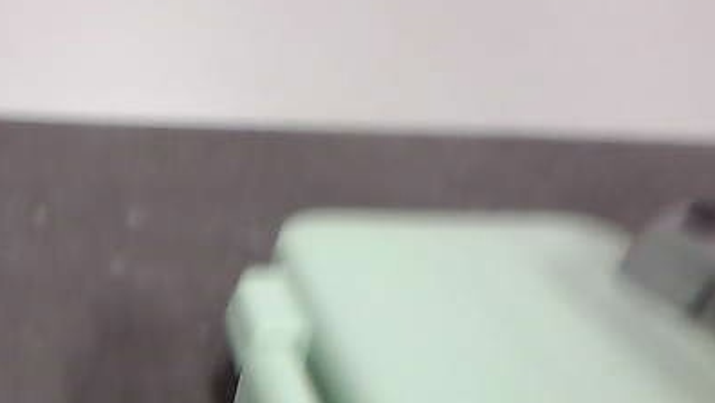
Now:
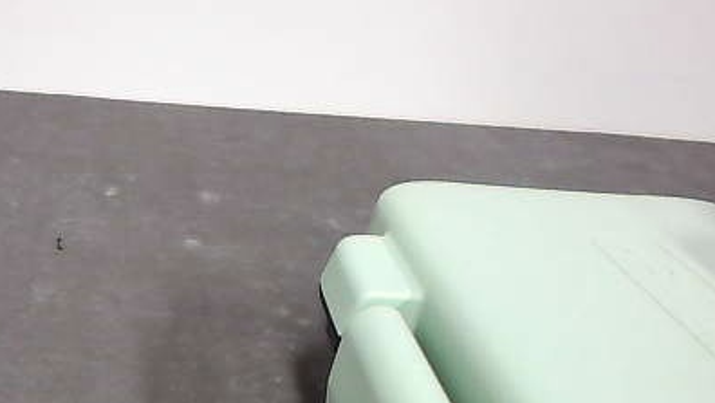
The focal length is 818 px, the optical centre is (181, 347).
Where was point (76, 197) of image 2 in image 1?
[6, 225]
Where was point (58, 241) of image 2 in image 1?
out of view
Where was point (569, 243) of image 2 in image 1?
[444, 270]
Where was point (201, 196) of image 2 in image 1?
[127, 217]
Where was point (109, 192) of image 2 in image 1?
[37, 218]
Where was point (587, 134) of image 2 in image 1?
[496, 138]
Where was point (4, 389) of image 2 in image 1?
out of view
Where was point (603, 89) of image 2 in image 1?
[509, 95]
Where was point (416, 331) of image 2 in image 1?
[306, 361]
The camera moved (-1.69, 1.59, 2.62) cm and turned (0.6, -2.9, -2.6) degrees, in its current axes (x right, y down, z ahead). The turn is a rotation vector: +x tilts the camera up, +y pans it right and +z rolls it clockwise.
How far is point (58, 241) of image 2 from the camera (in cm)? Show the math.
Match in image 1: out of view, so can't triangulate
Estimated depth ≈ 45.4 cm
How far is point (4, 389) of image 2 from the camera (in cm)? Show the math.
Match in image 1: out of view, so can't triangulate
Estimated depth ≈ 33.8 cm
